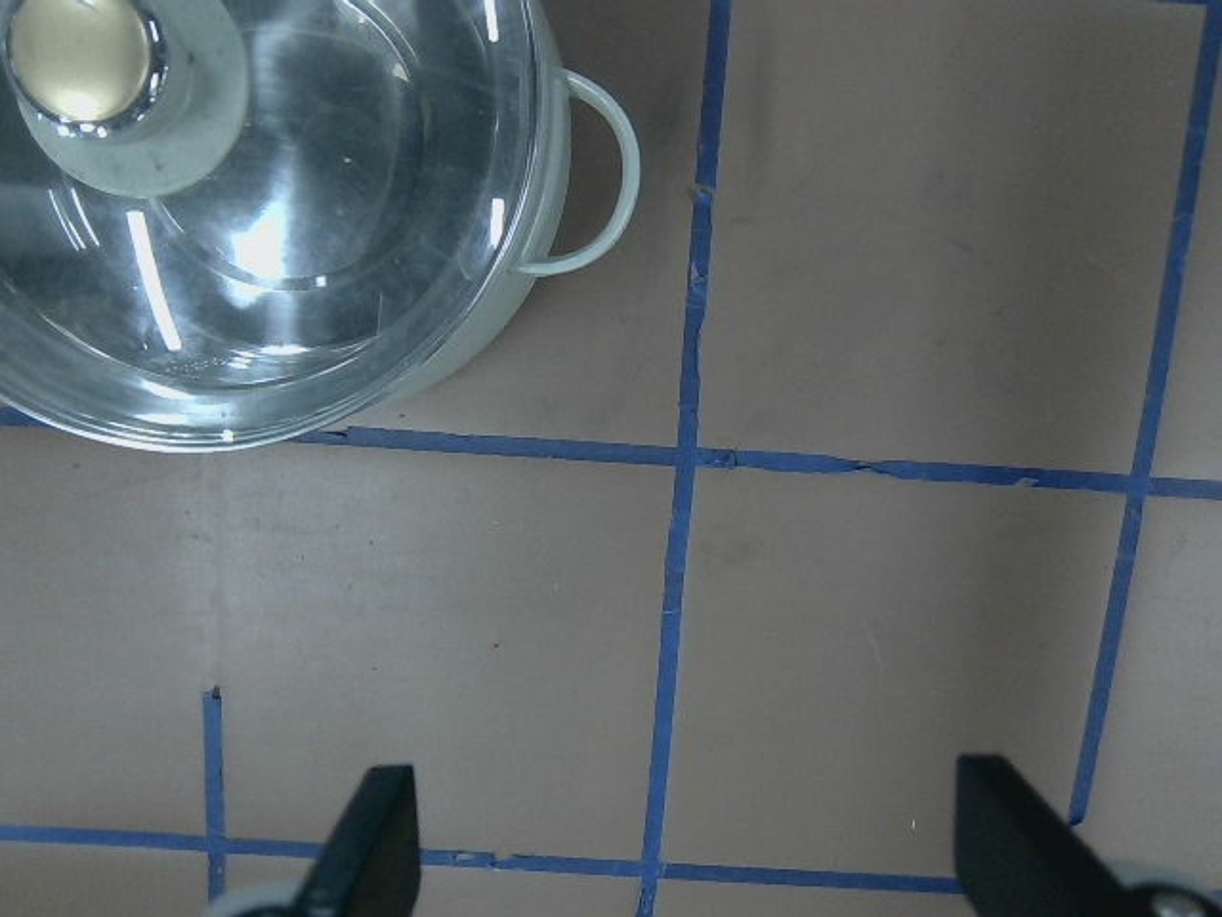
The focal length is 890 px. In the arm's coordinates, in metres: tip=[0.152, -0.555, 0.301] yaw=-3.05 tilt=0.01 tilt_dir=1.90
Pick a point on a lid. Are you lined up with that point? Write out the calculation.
Lid: pixel (308, 230)
Going straight down, the gripper lands at: (637, 497)
Error right in the picture: about -0.124 m
Error up in the picture: about 0.124 m
Picture right, in the arm's axes = (cos(yaw), sin(yaw)) = (cos(-3.05), sin(-3.05)) = (-0.996, -0.091)
Picture up, in the arm's axes = (-sin(yaw), cos(yaw)) = (0.091, -0.996)
Move = error right * picture right + error up * picture up = -0.124 * (-0.996, -0.091) + 0.124 * (0.091, -0.996) = (0.135, -0.112) m
Target = tip + move = (0.152, -0.555) + (0.135, -0.112) = (0.287, -0.667) m
Length of the move = sqrt(0.135^2 + (-0.112)^2) = 0.175 m
Lined up (within 0.02 m)? 0.175 >= 0.02, so no
